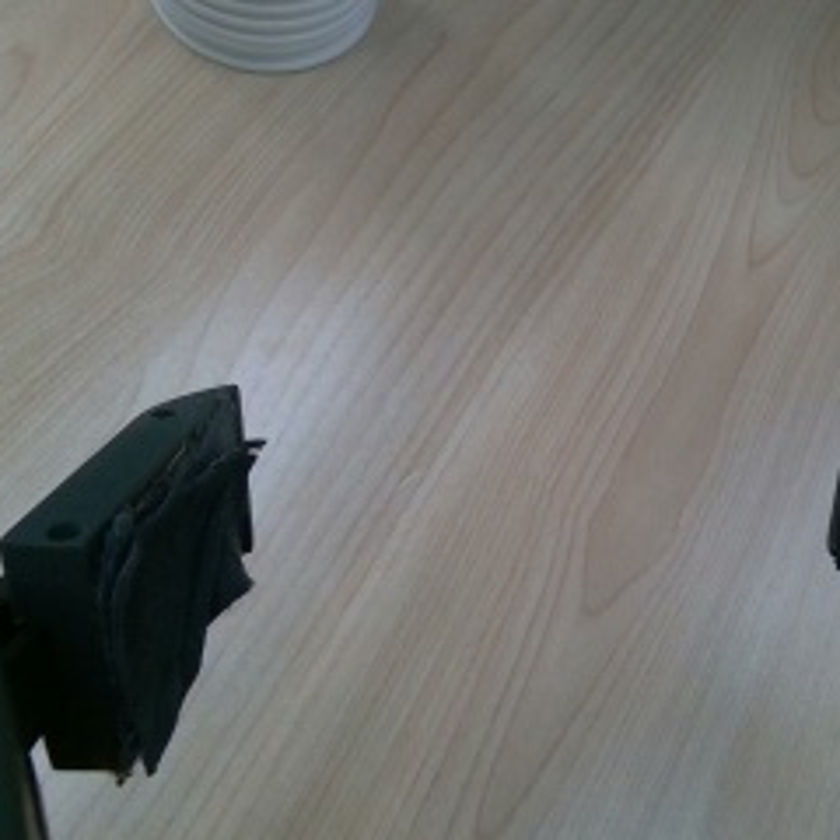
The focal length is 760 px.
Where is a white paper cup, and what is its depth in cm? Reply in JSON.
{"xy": [267, 36], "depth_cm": 22.6}
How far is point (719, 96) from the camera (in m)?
0.27
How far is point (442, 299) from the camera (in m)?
0.22
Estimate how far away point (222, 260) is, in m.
0.21
